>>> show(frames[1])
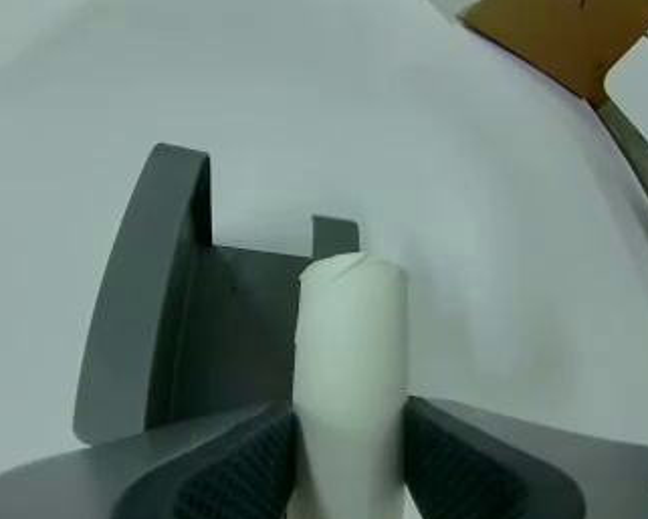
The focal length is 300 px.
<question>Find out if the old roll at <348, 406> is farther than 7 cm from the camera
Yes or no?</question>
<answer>Yes.</answer>
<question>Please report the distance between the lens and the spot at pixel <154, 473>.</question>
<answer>Around 5.1 cm.</answer>
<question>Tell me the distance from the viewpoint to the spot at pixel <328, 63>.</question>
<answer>The spot at pixel <328, 63> sits about 33.2 cm away.</answer>
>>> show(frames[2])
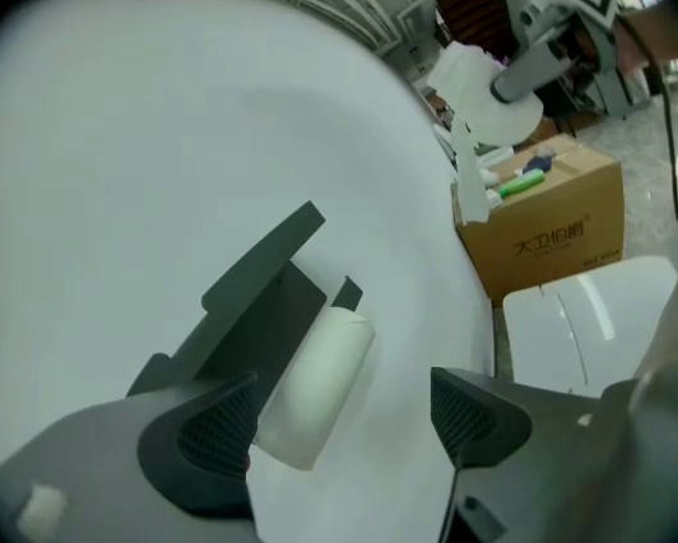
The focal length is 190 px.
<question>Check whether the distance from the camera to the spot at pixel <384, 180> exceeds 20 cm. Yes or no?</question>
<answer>Yes.</answer>
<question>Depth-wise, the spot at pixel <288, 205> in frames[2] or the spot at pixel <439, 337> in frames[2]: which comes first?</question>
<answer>The spot at pixel <288, 205> in frames[2], by the look of it.</answer>
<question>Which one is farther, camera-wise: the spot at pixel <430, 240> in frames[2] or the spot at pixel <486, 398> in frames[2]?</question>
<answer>The spot at pixel <430, 240> in frames[2] is the farther one.</answer>
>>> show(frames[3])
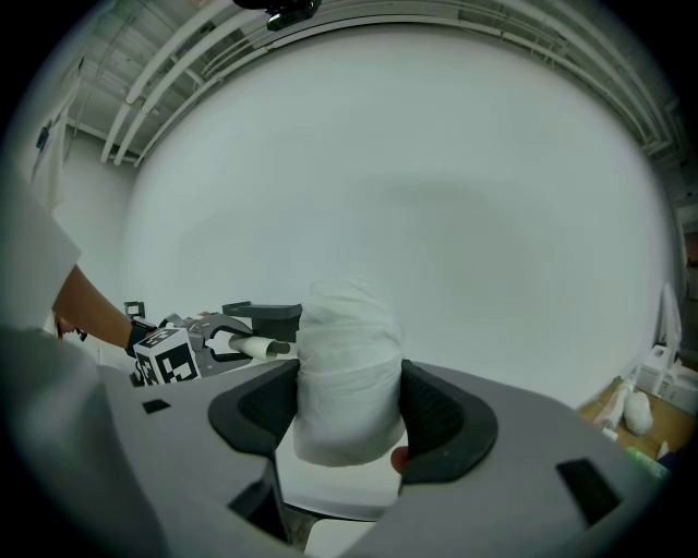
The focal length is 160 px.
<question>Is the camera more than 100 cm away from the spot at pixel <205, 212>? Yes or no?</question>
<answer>No.</answer>
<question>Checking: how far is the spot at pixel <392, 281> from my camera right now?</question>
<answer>I'd say 31.0 cm.</answer>
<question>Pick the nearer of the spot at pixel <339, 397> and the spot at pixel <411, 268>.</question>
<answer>The nearer one is the spot at pixel <339, 397>.</answer>
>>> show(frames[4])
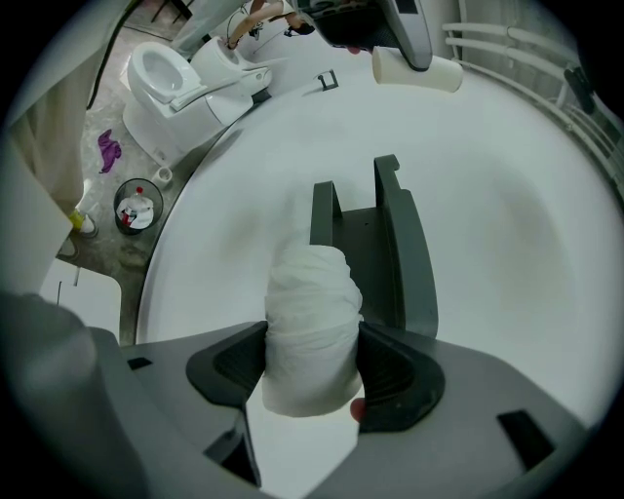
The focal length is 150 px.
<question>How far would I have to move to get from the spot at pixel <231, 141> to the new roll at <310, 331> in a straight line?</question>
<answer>Roughly 101.8 cm in a straight line.</answer>
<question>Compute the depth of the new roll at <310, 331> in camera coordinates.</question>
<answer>I'd estimate 7.1 cm.</answer>
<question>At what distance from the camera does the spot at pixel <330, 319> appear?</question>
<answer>About 7.5 cm from the camera.</answer>
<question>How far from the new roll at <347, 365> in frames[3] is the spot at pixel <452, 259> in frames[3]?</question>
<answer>Around 29.6 cm, point to point.</answer>
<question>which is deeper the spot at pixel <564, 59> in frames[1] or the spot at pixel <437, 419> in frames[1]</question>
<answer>The spot at pixel <564, 59> in frames[1], by depth.</answer>
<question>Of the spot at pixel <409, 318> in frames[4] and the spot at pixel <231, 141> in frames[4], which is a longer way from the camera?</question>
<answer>The spot at pixel <231, 141> in frames[4] is deeper.</answer>
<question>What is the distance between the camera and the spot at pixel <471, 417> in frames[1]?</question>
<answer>The depth is 7.9 cm.</answer>
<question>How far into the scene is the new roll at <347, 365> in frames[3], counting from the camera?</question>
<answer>It's 9.0 cm away.</answer>
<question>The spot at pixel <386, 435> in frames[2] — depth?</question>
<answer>22.7 cm, roughly.</answer>
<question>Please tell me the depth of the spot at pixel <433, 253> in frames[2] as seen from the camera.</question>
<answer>The spot at pixel <433, 253> in frames[2] sits about 51.0 cm away.</answer>
